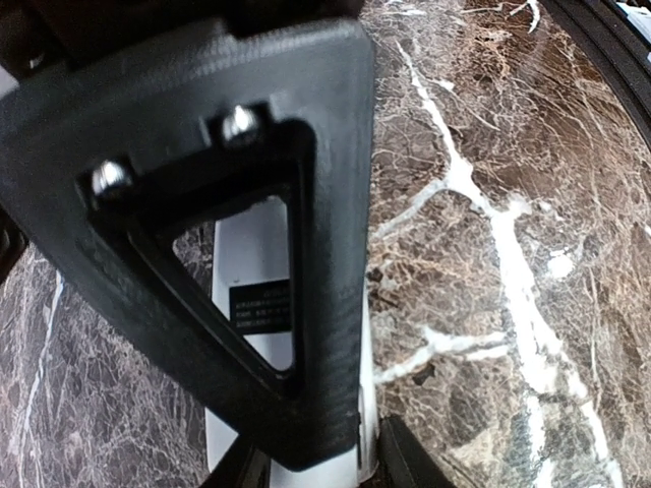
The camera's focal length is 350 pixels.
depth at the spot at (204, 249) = 14.8 centimeters
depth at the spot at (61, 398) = 13.5 centimeters
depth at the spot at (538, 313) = 10.6 centimeters
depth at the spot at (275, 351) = 10.5 centimeters
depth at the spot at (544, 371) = 9.8 centimeters
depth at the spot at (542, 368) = 9.8 centimeters
